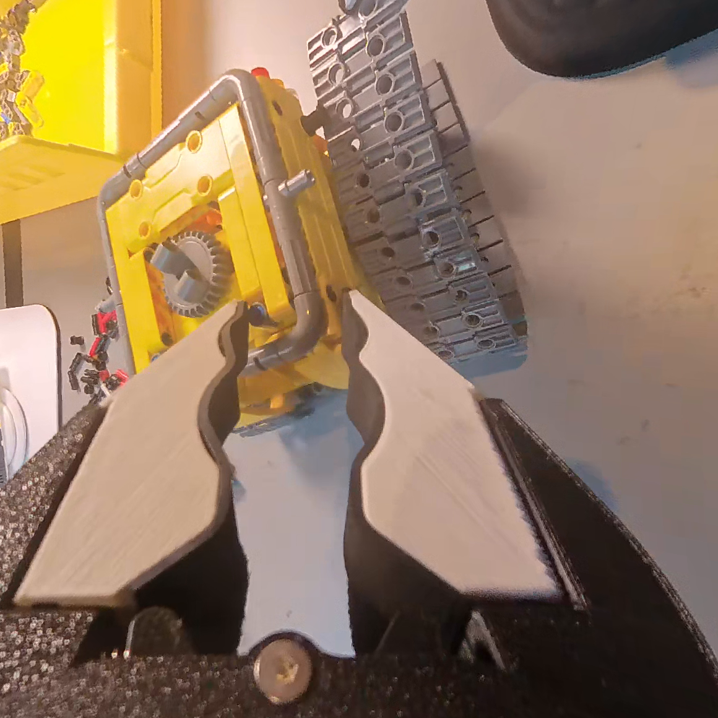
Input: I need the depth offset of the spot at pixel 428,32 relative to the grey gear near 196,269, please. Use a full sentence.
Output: The front-to-back separation from the grey gear near 196,269 back to the spot at pixel 428,32 is 3.5 inches.
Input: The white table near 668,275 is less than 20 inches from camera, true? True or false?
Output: true
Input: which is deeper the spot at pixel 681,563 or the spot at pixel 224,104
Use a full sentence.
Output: Of the spot at pixel 681,563 and the spot at pixel 224,104, the one with the larger depth is the spot at pixel 681,563.
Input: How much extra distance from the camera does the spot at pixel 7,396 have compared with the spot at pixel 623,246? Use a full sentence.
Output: Along the viewing axis, the spot at pixel 7,396 lies beyond the spot at pixel 623,246 by 7.4 inches.
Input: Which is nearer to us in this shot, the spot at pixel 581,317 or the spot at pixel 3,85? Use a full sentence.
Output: Of the spot at pixel 3,85 and the spot at pixel 581,317, the one nearer the lens is the spot at pixel 581,317.
